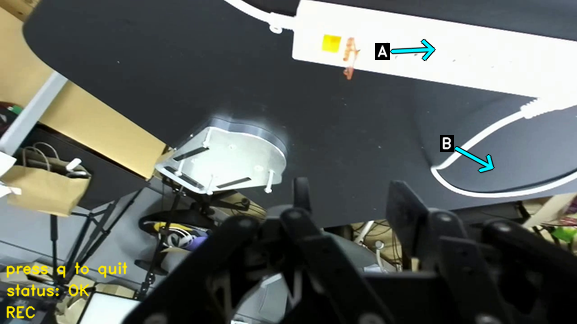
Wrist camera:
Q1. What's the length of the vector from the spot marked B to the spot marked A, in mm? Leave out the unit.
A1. 291

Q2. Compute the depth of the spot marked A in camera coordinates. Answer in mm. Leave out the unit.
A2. 350

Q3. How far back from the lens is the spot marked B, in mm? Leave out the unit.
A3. 541

